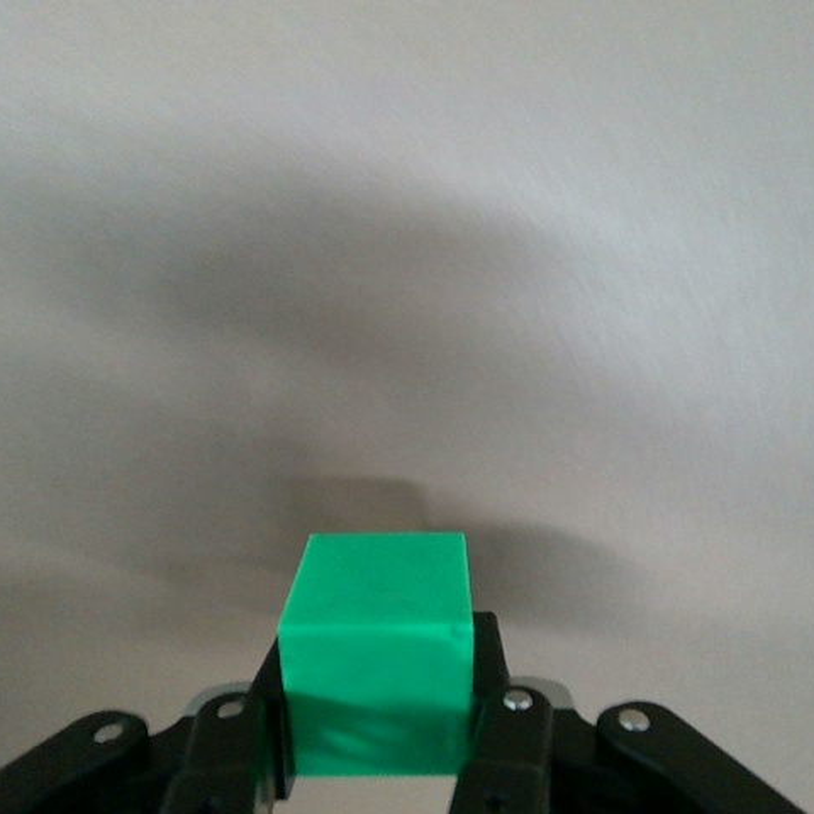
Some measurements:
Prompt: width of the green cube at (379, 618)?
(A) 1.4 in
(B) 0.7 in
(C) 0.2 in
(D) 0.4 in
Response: A

